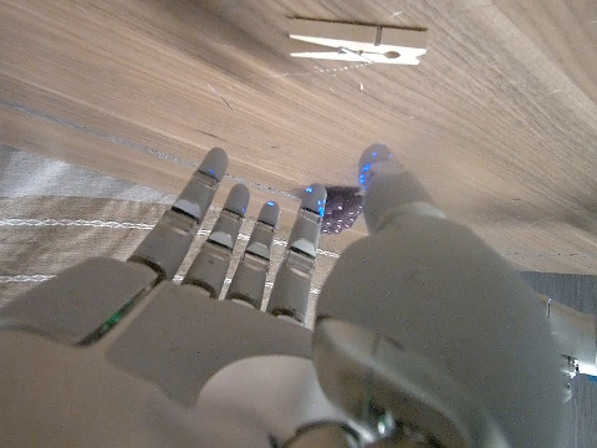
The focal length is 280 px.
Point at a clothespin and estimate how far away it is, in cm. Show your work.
Location: (368, 44)
Endpoints: (290, 37), (425, 49)
Size in pixels = sqrt((425 - 290)^2 + (49 - 37)^2) = 136 px
Real size: about 7.2 cm
Depth = focal length * real size / size in pixels = 280 * 7.2 / 136 = 14.8 cm
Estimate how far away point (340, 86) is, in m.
0.20
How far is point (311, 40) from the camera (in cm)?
15.6
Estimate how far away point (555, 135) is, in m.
0.20
